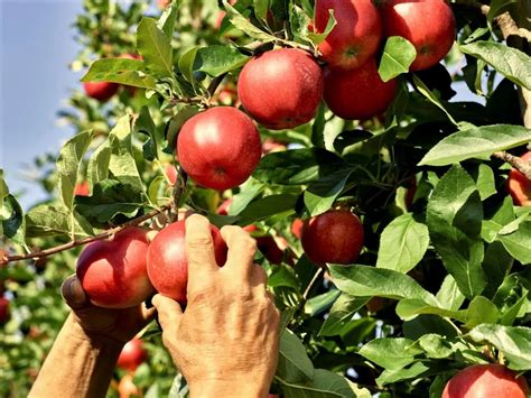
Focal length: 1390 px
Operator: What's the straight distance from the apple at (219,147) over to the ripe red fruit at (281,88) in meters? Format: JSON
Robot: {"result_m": 0.08}
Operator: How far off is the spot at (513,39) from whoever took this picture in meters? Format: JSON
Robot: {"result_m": 1.30}
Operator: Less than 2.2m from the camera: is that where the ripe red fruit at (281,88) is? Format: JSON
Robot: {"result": true}
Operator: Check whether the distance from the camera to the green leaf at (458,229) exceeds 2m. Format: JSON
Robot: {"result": false}
